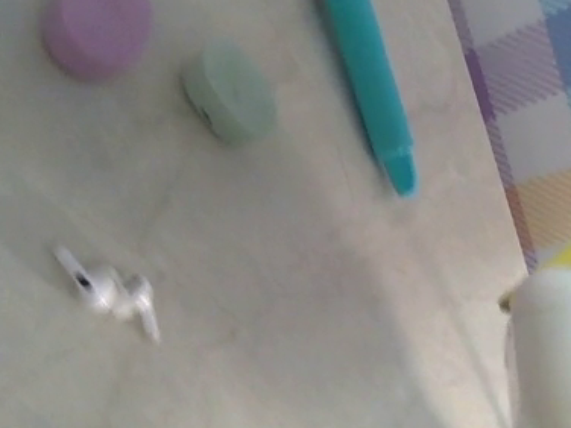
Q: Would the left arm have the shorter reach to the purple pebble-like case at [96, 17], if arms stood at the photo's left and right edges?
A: yes
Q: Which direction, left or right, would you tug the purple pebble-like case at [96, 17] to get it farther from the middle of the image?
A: left
